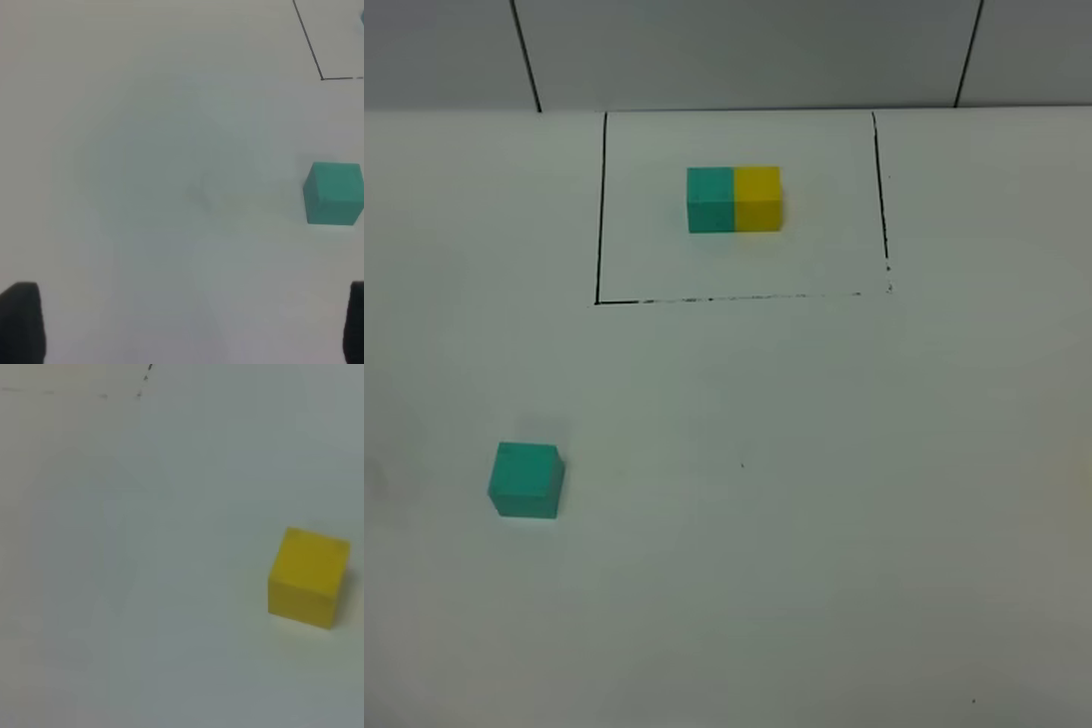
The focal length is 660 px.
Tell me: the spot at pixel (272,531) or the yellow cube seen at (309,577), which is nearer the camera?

the yellow cube seen at (309,577)

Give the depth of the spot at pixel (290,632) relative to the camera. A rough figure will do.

386 millimeters

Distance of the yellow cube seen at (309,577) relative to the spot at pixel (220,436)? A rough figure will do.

169 millimeters

